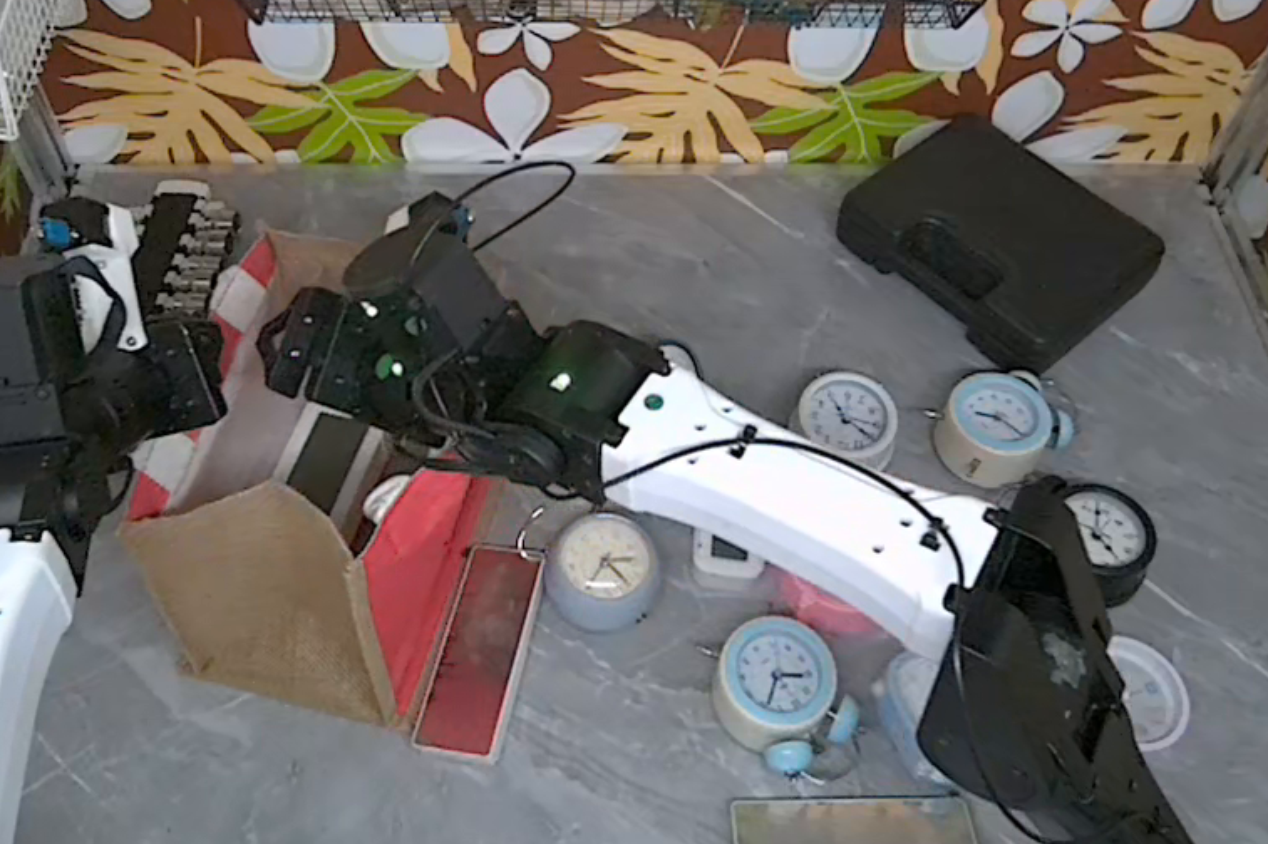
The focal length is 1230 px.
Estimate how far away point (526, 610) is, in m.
0.909
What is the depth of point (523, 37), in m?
1.144
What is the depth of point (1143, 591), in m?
0.946
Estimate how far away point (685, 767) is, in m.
0.865
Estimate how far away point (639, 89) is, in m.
1.187
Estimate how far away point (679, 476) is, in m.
0.565
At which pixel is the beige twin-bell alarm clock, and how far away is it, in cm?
(1009, 417), 100.0 cm
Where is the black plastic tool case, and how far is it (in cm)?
(1025, 255), 109.1 cm
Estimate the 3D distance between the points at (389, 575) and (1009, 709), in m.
0.363
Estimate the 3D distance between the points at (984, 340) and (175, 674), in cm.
71.2
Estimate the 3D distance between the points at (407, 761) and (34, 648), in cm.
40.5
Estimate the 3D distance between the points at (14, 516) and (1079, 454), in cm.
81.8
